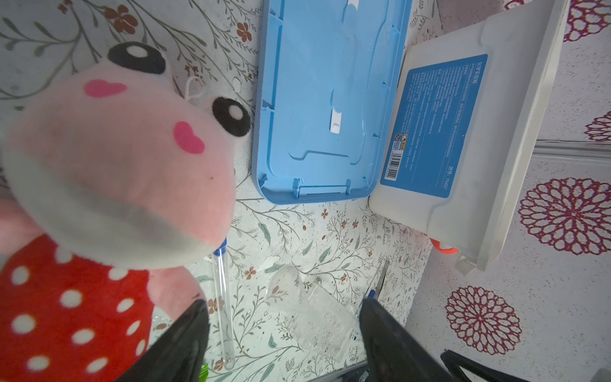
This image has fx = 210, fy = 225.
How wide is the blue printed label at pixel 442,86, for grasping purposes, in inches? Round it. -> 4
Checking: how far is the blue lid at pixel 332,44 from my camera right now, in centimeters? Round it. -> 25
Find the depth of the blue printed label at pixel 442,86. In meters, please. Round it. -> 0.31
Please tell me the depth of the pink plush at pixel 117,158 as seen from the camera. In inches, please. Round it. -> 3
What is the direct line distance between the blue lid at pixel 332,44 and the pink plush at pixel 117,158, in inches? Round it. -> 10
